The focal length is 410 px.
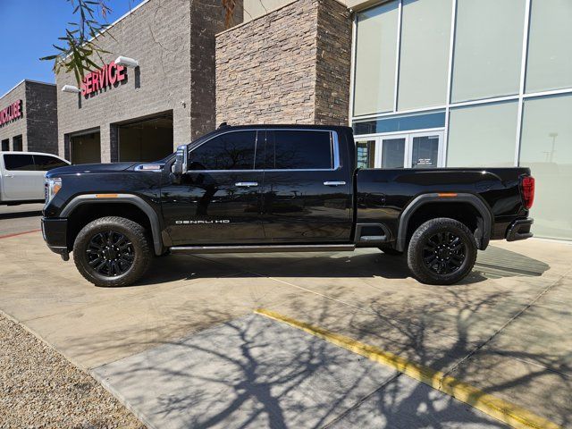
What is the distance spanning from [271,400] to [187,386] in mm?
588

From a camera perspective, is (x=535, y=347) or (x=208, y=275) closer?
(x=535, y=347)

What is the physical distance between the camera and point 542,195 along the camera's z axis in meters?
8.64

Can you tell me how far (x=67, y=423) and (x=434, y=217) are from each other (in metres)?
4.54

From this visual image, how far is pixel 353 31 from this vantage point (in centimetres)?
1174

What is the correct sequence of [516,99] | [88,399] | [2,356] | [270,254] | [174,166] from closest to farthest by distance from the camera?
1. [88,399]
2. [2,356]
3. [174,166]
4. [270,254]
5. [516,99]

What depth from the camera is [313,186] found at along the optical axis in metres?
4.98

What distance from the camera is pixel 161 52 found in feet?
49.2

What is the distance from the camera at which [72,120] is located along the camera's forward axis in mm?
22156

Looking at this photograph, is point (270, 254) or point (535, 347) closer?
point (535, 347)

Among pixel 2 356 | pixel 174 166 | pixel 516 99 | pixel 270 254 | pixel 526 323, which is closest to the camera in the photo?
pixel 2 356

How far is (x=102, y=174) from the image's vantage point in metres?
4.81

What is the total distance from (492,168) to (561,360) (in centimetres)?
256

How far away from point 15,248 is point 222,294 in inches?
193

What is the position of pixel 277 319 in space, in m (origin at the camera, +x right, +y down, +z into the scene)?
(-0.08, 1.01, 3.89)

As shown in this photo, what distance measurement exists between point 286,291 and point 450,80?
24.8 ft

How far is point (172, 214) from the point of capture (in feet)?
16.0

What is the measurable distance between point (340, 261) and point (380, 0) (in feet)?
26.5

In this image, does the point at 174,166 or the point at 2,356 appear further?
the point at 174,166

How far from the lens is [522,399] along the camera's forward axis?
260 cm

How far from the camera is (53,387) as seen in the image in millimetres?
2693

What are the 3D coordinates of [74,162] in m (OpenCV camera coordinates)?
(-13.15, -3.25, 25.22)

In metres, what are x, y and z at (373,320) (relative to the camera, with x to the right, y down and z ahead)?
(0.84, 1.02, 3.90)
